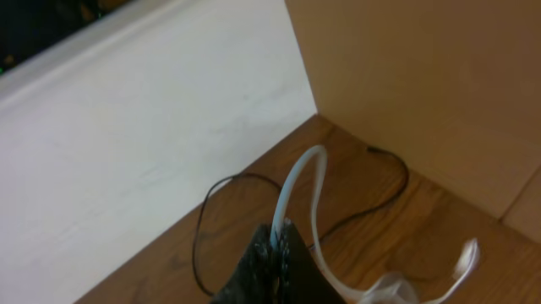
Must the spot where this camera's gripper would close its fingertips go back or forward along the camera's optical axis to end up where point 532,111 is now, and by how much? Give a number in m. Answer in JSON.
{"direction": "forward", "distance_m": 0.188}

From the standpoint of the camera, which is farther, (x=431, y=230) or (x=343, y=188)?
(x=343, y=188)

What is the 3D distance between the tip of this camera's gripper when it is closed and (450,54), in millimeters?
332

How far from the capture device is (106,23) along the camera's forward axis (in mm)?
385

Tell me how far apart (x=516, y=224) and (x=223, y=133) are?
50.4cm

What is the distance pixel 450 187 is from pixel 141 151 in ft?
1.76

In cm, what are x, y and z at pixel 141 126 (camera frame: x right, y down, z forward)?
(-20.9, -4.1, 45.3)

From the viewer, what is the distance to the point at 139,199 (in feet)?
1.71

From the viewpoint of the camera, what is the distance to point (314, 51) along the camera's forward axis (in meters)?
0.52

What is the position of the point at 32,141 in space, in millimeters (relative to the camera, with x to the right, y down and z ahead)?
(-324, -13, 374)

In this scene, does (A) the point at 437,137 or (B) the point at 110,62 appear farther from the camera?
(A) the point at 437,137

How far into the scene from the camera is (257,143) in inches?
24.84

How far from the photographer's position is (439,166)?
456mm

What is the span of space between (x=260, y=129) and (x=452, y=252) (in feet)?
1.35

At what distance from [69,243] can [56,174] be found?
14.8 centimetres

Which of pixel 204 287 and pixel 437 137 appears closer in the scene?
pixel 437 137

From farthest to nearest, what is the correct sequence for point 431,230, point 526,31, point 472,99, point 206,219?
point 206,219 > point 431,230 > point 472,99 > point 526,31

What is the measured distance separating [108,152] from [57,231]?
0.540ft

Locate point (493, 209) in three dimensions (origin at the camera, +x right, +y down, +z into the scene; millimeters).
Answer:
(349, 92, 420)

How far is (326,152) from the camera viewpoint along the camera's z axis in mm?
607

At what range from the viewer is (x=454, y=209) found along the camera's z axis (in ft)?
1.49

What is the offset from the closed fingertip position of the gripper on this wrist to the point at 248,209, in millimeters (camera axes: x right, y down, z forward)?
(-41, 89, 480)

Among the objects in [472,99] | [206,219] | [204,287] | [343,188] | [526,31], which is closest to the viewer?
[526,31]

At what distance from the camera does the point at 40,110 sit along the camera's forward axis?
363 mm

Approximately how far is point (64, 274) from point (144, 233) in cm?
14.9

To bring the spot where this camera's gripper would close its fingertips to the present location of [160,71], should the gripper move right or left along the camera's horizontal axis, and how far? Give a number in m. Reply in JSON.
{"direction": "left", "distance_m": 0.168}

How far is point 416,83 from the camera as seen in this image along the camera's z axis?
14.83 inches
